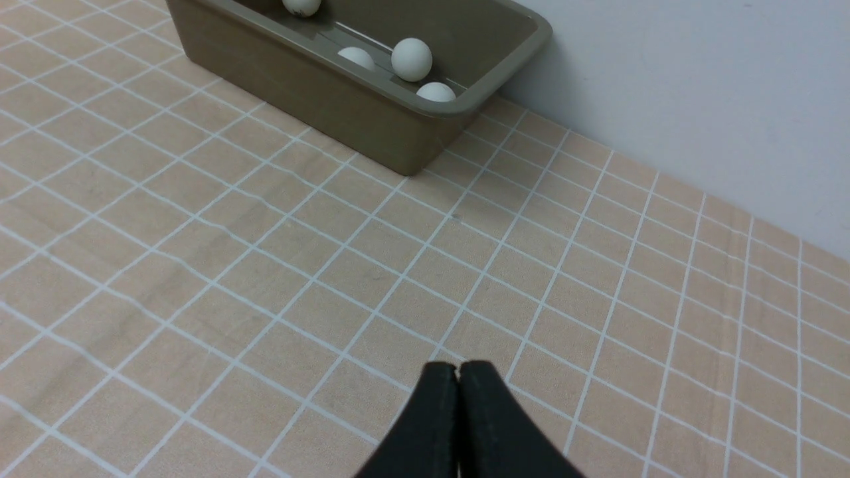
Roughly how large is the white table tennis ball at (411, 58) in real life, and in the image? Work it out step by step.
Real size ≈ 4.0 cm
Endpoints: (411, 38), (411, 81)
Apparent size = 81 − 38 = 43 px
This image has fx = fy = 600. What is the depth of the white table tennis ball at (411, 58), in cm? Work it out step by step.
Depth = focal length × real size ÷ apparent size = 600 × 4.0 ÷ 43 = 55.8 cm
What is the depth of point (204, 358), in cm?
34.6
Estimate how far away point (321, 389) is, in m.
0.350
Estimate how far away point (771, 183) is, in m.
0.565
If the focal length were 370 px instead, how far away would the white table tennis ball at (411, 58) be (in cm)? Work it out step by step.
Depth = focal length × real size ÷ apparent size = 370 × 4.0 ÷ 43 = 34.4 cm
